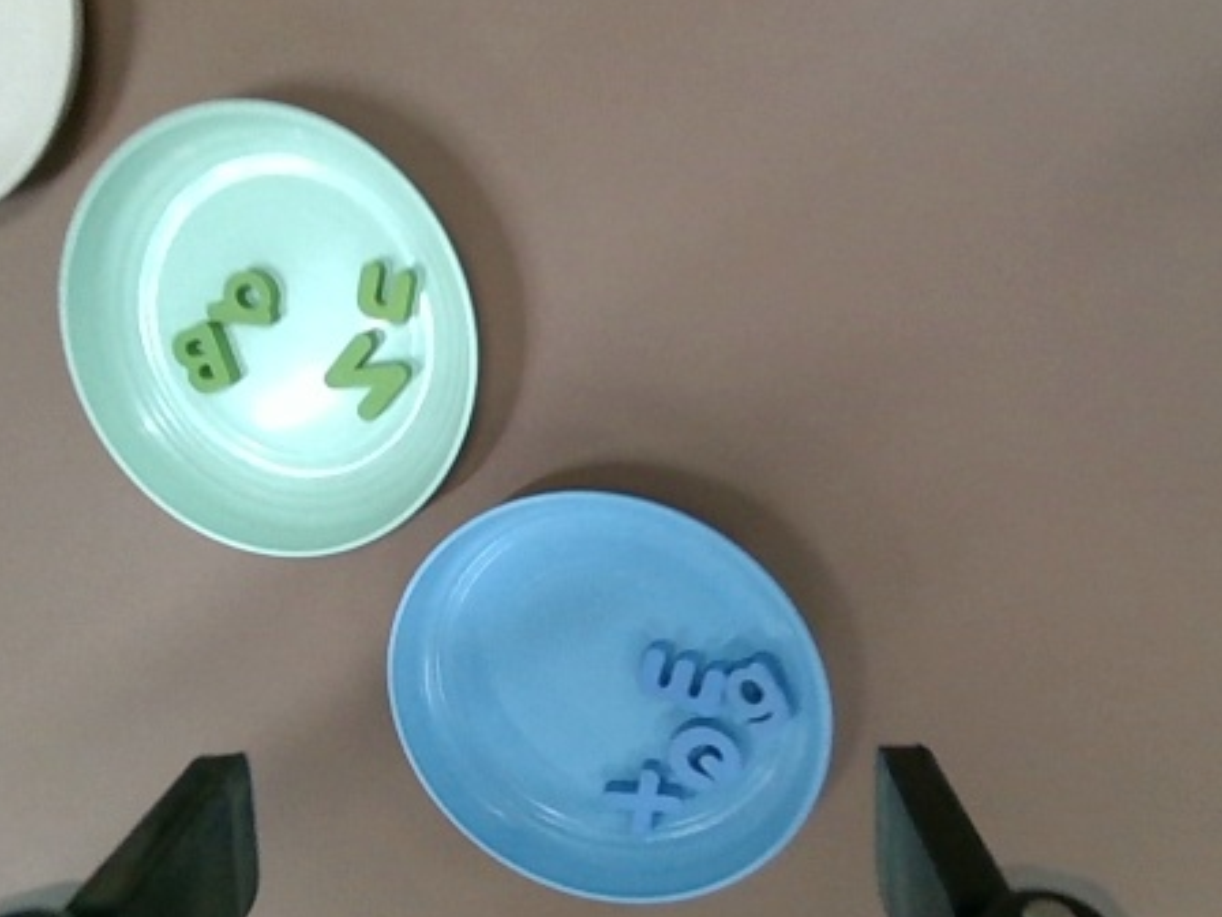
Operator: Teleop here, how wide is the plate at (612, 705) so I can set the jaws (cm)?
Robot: 19.5 cm
